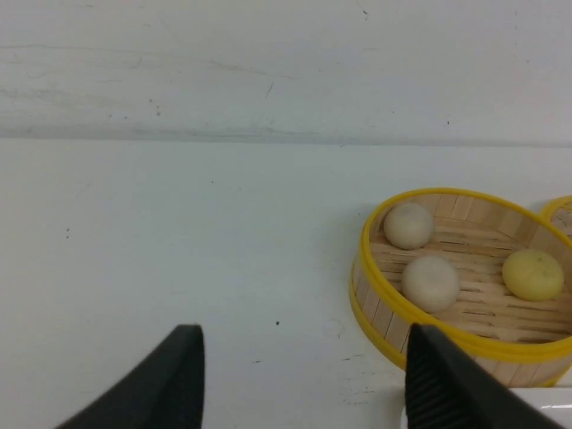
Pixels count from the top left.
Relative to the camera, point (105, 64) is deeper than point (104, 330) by 0.218 meters.
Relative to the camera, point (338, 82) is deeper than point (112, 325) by 0.267 meters.
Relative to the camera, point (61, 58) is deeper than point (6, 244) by 0.134 meters.
